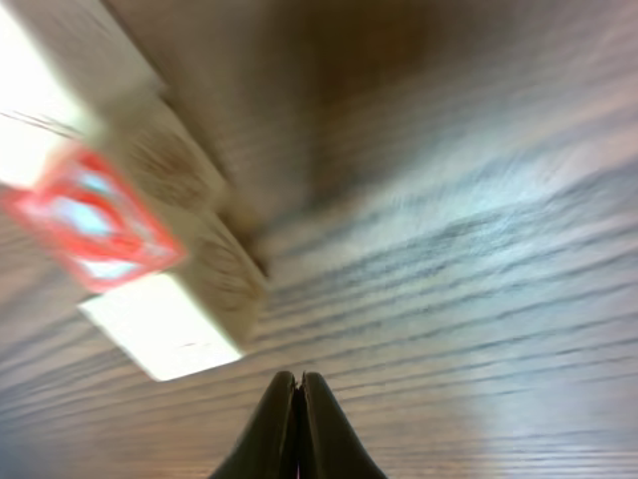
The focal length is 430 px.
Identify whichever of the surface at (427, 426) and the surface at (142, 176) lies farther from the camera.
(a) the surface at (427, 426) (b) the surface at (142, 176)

(a)

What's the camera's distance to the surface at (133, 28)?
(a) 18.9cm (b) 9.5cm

(b)

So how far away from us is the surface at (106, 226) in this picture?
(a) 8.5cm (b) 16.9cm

(a)

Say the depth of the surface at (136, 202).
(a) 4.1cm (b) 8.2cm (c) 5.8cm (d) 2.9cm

(b)

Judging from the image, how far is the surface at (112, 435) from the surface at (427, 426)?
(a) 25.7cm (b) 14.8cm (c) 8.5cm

(b)

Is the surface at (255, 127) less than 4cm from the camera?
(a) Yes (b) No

(b)

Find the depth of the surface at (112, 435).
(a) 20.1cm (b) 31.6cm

(a)

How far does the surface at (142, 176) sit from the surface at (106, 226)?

1.2cm

